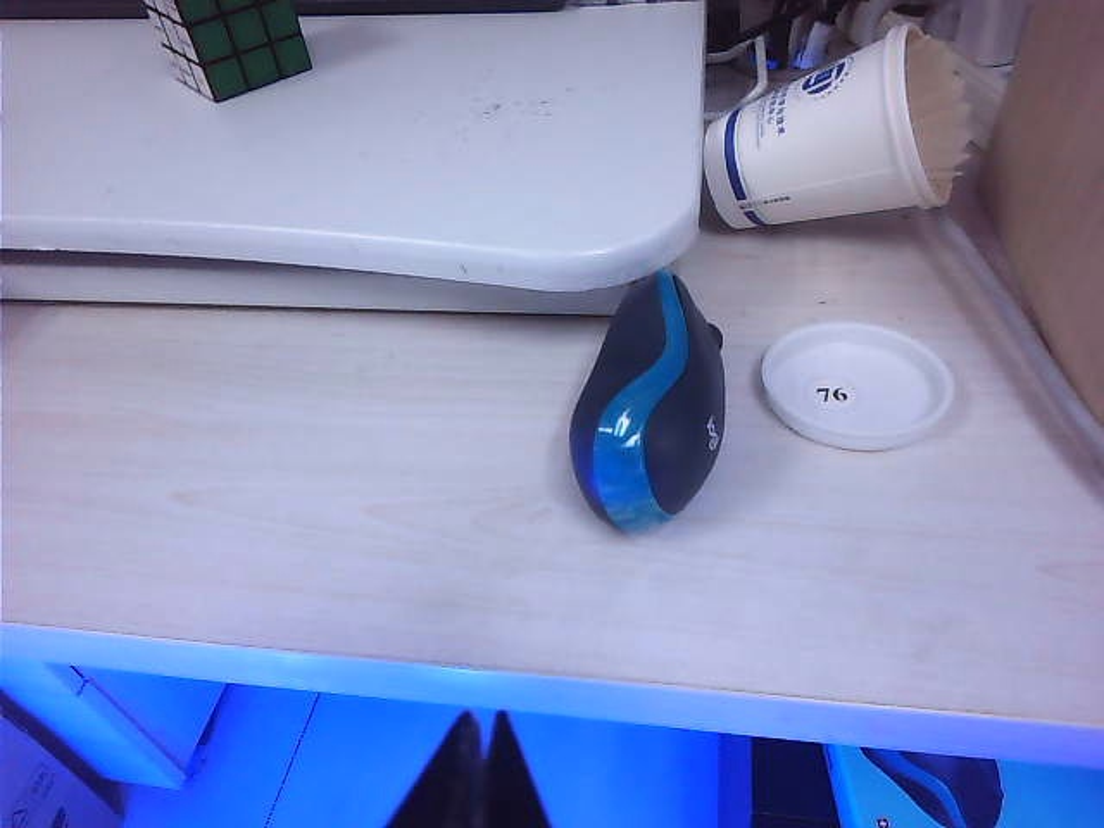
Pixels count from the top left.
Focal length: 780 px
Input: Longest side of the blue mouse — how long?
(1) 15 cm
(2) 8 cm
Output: (2) 8 cm
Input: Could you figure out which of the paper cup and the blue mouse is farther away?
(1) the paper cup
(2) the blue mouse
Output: (1) the paper cup
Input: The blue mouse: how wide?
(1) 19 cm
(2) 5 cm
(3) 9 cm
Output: (2) 5 cm
